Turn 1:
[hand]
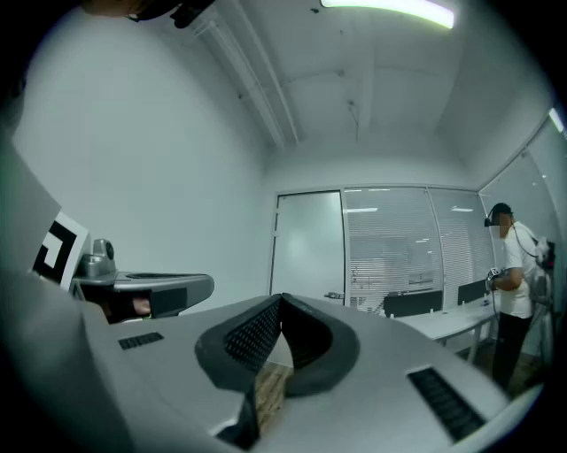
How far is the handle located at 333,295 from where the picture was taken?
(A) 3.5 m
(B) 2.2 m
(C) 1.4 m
C
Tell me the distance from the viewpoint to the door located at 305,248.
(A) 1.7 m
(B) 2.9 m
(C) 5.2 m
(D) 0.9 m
A
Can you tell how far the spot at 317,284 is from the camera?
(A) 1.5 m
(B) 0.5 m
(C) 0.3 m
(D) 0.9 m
A
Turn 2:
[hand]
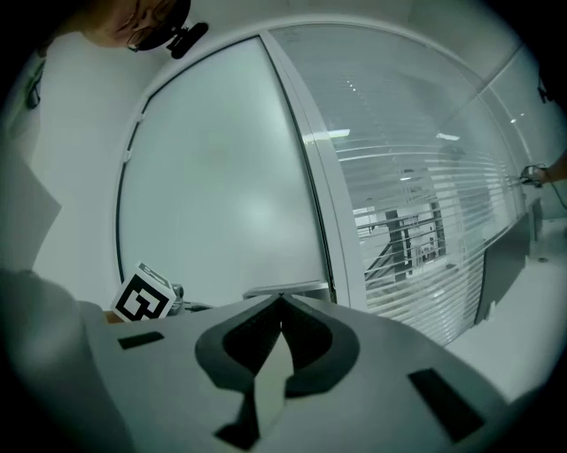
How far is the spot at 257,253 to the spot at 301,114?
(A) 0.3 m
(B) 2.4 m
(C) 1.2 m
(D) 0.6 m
A
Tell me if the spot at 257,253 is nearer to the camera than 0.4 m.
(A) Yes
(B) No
A
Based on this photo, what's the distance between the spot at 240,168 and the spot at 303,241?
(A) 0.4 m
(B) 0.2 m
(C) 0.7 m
B
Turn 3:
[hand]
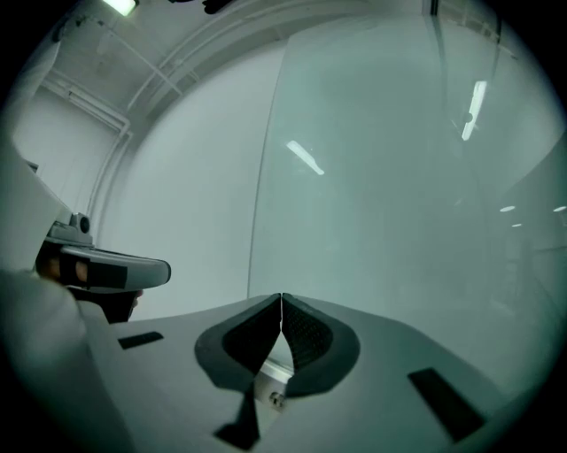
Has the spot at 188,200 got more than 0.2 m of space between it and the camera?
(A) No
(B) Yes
B
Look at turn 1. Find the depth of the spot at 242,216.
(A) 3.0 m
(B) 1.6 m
B
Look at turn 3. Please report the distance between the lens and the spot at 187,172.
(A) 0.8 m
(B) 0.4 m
B
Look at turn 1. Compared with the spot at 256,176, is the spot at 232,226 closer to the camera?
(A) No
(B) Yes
B
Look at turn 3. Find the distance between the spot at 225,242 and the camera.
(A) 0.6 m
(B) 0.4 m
B
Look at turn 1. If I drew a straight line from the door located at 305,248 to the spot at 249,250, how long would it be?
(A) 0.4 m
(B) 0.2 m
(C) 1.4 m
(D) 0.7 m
D
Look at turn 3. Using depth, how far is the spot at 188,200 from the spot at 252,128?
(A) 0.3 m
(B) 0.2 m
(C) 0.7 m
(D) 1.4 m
A
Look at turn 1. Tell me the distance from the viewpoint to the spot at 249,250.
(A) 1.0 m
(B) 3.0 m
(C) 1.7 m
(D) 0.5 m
C
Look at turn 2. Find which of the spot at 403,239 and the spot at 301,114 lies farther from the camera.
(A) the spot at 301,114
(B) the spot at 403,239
A
